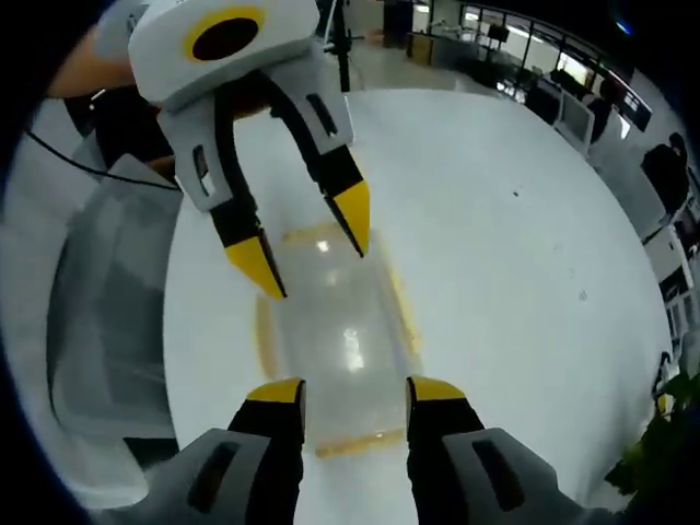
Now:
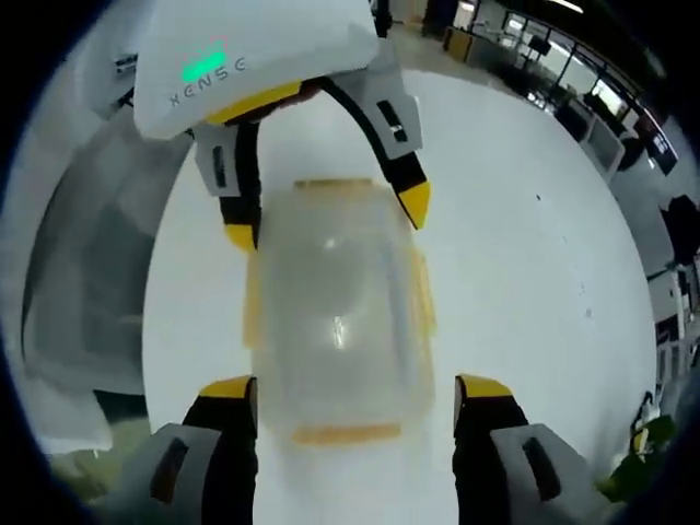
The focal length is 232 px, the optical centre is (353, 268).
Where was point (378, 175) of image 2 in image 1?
hidden
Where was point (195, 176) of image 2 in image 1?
[191, 231]
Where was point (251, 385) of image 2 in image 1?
on the gripper
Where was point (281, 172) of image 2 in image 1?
[270, 219]
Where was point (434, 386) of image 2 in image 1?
hidden
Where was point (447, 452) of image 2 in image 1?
hidden
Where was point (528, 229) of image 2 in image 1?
[509, 229]
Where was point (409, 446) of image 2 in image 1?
hidden
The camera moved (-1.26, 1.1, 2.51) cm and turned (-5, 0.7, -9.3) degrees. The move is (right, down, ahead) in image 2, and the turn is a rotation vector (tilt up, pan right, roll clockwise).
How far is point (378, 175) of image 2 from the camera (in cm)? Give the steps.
Same point in image 1: hidden, so can't triangulate
Estimated depth ≈ 27.0 cm
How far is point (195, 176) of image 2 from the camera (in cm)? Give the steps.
Same point in image 1: (191, 231)
Lens distortion: too large to triangulate
Estimated depth ≈ 26.7 cm
